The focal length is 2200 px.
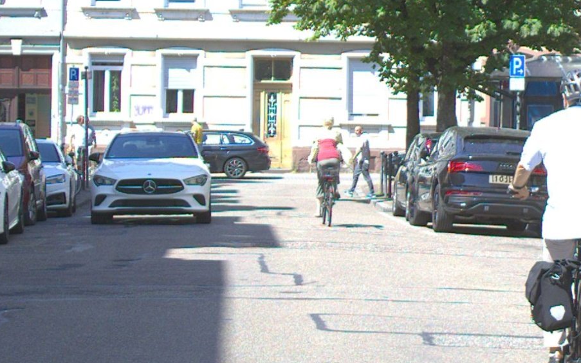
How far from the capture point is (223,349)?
14.7 meters

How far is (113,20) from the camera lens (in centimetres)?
7144

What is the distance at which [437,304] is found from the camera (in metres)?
19.0

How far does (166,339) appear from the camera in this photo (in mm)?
15389

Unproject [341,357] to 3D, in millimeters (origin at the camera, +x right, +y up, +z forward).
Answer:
(332, -1138, 14363)

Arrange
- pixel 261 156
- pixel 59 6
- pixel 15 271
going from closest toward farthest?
pixel 15 271, pixel 261 156, pixel 59 6

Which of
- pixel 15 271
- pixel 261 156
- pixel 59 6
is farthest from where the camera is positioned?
pixel 59 6

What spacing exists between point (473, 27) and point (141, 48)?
2951 cm

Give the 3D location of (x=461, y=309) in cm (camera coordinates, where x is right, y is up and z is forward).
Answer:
(143, -106, 1843)

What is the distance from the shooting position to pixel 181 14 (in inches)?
2812

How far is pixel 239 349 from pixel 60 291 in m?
5.76

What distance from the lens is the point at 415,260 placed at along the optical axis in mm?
24916

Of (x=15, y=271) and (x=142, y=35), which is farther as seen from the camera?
(x=142, y=35)

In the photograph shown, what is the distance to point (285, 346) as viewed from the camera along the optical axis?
14.9m

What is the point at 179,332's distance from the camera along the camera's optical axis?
16.0m

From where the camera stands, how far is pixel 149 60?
71.5 meters

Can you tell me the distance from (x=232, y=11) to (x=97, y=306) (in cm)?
5353

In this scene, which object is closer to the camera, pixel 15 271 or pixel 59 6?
pixel 15 271

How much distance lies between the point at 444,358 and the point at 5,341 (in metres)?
3.21

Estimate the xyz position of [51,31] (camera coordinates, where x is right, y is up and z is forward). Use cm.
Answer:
(-772, 479, 7122)

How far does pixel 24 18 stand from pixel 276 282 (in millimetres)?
51204

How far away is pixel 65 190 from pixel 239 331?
22.1m
